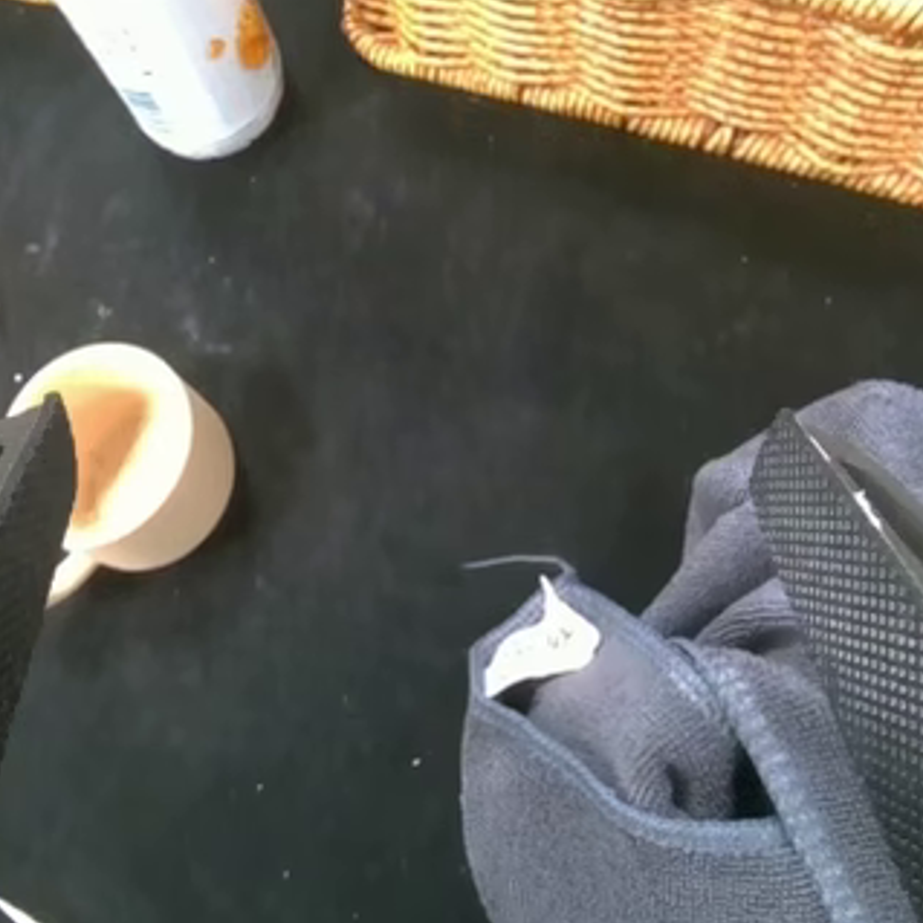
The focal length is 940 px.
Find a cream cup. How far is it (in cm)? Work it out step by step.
Location: (154, 449)
Edge pixels: (103, 345), (150, 569)
Size in the image = √((150 - 103)² + (569 - 345)²) = 229 px
Actual size ≈ 6.1 cm
Distance = focal length × actual size / size in the image = 940 × 6.1 / 229 = 25.0 cm
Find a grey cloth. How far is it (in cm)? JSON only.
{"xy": [675, 840], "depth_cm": 16.5}
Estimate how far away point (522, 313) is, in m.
0.26
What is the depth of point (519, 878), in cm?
19.7
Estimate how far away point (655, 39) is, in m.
0.23
